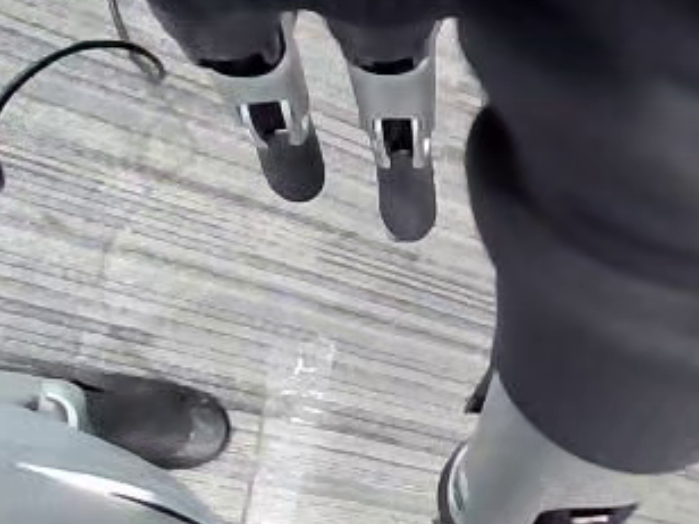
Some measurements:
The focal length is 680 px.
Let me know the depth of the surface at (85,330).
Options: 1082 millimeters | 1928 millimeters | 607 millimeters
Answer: 607 millimeters
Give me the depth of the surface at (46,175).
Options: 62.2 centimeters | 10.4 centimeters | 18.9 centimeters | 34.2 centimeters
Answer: 62.2 centimeters
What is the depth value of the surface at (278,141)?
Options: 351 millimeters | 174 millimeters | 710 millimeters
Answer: 174 millimeters
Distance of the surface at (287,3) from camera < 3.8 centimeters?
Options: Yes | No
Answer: No
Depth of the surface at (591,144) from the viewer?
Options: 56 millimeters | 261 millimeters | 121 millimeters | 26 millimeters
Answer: 56 millimeters
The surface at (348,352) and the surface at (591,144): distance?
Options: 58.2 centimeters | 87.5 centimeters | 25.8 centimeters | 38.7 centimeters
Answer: 58.2 centimeters
